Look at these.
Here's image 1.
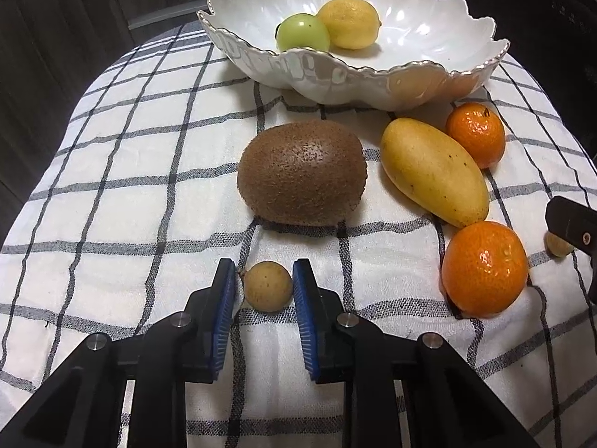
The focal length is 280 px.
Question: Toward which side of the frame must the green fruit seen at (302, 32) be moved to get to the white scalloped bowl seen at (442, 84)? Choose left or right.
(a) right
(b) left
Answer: a

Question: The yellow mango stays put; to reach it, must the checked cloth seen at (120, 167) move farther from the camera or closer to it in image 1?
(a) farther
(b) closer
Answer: b

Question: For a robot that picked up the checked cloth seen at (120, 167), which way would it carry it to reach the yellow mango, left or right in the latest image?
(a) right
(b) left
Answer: a

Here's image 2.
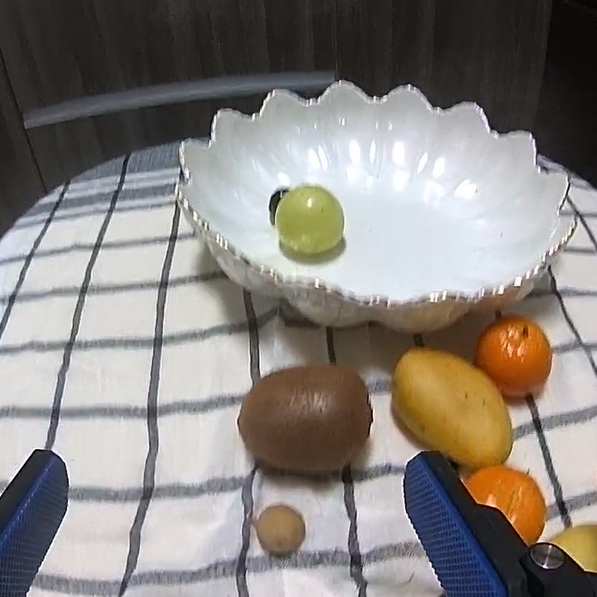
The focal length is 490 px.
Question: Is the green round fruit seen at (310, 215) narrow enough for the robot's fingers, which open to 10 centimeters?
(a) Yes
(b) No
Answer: a

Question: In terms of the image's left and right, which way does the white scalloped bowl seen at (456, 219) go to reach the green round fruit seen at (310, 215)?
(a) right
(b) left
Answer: b

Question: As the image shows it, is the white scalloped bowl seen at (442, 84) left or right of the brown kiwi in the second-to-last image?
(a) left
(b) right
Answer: b

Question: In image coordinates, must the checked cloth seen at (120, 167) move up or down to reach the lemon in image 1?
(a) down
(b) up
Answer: b

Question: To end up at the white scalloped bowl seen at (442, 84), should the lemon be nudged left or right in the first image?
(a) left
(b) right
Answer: b

